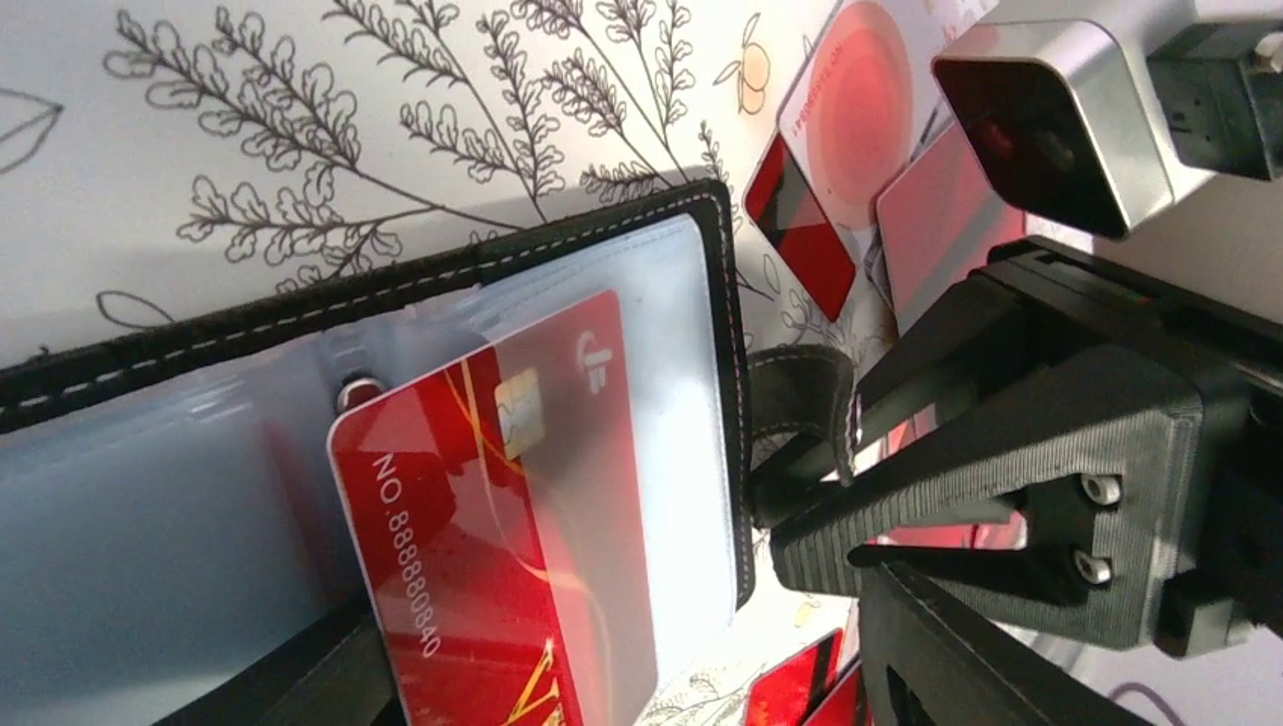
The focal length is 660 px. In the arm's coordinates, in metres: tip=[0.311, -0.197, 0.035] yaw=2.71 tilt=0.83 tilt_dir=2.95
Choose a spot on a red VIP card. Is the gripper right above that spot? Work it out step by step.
Red VIP card: pixel (483, 457)
Spot straight below the gripper: (573, 551)
Gap right in the image ≈ -0.015 m
Gap up in the image ≈ 0.022 m
Image right, in the arm's axes = (cos(yaw), sin(yaw)) = (cos(2.71), sin(2.71)) = (-0.908, 0.418)
Image up, in the arm's axes = (-sin(yaw), cos(yaw)) = (-0.418, -0.908)
Move = gap right × image right + gap up × image up = -0.015 × (-0.908, 0.418) + 0.022 × (-0.418, -0.908) = (0.004, -0.026) m
Goal = tip + move = (0.311, -0.197) + (0.004, -0.026) = (0.315, -0.223) m
Length of the move = √(0.004² + (-0.026)²) = 0.026 m
Lined up (within 0.02 m)? 0.026 ≥ 0.02, so no
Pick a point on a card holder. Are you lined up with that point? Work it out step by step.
Card holder: pixel (171, 499)
Spot straight below the gripper: (573, 551)
Gap right in the image ≈ -0.050 m
Gap up in the image ≈ 0.025 m
Image right, in the arm's axes = (cos(yaw), sin(yaw)) = (cos(2.71), sin(2.71)) = (-0.908, 0.418)
Image up, in the arm's axes = (-sin(yaw), cos(yaw)) = (-0.418, -0.908)
Move = gap right × image right + gap up × image up = -0.050 × (-0.908, 0.418) + 0.025 × (-0.418, -0.908) = (0.035, -0.044) m
Goal = tip + move = (0.311, -0.197) + (0.035, -0.044) = (0.346, -0.241) m
Length of the move = √(0.035² + (-0.044)²) = 0.056 m
Lined up (within 0.02 m)? 0.056 ≥ 0.02, so no
